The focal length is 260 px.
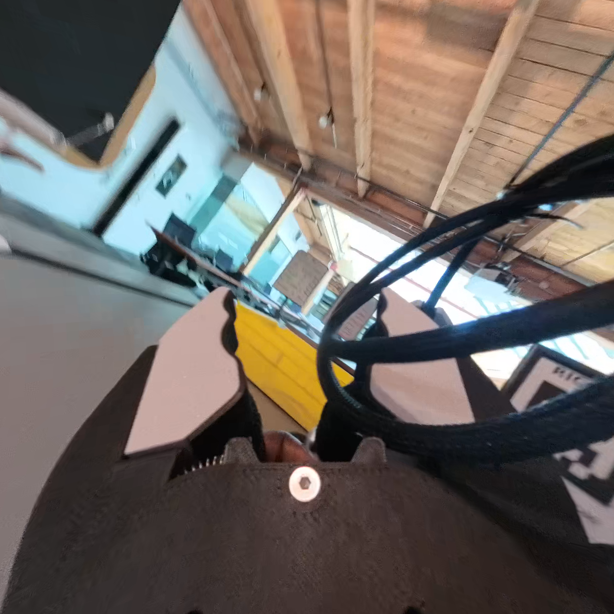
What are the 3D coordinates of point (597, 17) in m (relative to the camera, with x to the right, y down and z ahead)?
(1.821, -1.811, 1.613)

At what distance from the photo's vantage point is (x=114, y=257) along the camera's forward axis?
3.73 metres

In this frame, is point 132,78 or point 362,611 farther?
point 132,78

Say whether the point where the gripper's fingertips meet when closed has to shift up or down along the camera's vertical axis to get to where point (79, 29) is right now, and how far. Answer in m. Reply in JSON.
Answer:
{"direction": "up", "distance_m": 0.361}

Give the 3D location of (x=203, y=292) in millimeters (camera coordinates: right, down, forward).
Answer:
(-1759, -252, 4367)

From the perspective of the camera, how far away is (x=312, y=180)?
16.077 ft

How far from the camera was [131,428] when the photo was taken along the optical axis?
6.3cm

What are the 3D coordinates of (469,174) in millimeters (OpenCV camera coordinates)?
(2001, -1635, 3177)

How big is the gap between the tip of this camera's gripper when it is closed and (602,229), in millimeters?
4173

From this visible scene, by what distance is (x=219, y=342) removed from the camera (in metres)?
0.09

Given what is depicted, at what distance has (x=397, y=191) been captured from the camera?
4305 mm

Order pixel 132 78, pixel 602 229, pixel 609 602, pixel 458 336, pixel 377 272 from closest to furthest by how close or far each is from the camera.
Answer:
pixel 458 336, pixel 377 272, pixel 609 602, pixel 132 78, pixel 602 229

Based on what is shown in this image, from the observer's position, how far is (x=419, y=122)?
9.836 feet

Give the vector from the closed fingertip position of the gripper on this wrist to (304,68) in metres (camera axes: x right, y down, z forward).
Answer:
(-0.034, -3.069, 3.179)

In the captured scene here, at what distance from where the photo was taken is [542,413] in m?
0.05

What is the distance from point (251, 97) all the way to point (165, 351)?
19.152 ft

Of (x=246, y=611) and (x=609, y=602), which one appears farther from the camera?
(x=609, y=602)

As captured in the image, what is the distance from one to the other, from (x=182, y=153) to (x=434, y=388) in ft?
19.47

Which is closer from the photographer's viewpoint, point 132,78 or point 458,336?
point 458,336

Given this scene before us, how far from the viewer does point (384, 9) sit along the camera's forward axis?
2.26 meters

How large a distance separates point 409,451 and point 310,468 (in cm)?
2.7

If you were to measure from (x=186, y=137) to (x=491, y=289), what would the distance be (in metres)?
5.58

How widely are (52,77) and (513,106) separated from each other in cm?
327.3

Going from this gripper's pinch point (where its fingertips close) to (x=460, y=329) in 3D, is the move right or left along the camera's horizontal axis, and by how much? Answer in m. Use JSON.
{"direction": "right", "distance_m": 0.036}

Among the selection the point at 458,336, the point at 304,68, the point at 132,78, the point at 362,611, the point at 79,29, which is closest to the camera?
the point at 362,611

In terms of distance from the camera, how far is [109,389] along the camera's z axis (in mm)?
236

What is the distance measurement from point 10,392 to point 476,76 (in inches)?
134.05
